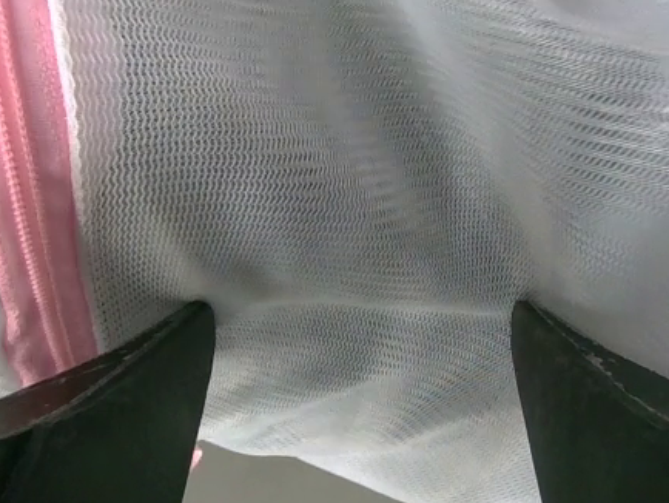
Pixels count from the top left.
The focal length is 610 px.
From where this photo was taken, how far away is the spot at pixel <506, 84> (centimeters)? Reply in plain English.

Relative to the camera, the spot at pixel <506, 84> sits at a depth of 13 cm.

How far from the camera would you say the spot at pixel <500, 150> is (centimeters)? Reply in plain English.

The spot at pixel <500, 150> has a depth from the camera of 14 cm.

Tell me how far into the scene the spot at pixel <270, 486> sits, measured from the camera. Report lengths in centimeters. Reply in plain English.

The spot at pixel <270, 486> lies at roughly 27 cm from the camera.

